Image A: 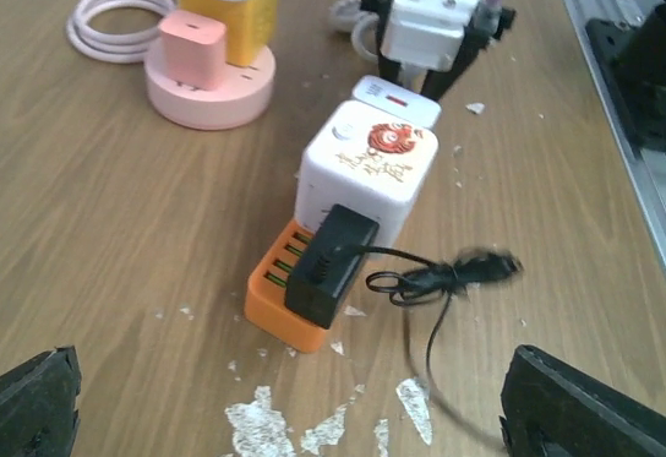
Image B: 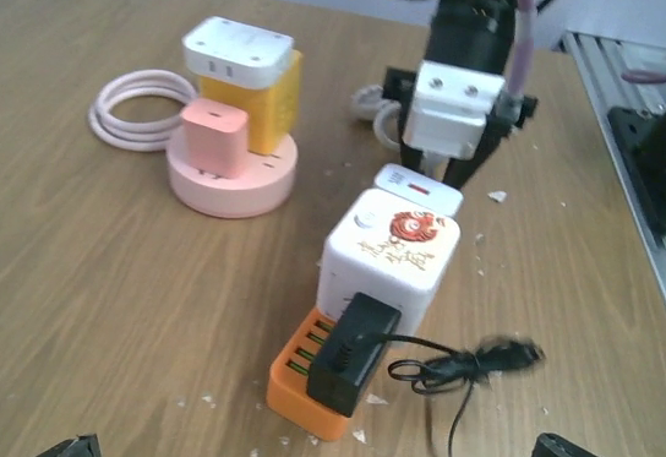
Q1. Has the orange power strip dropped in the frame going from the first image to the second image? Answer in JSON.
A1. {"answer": "yes"}

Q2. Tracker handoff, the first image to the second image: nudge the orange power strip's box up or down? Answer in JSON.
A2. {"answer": "down"}

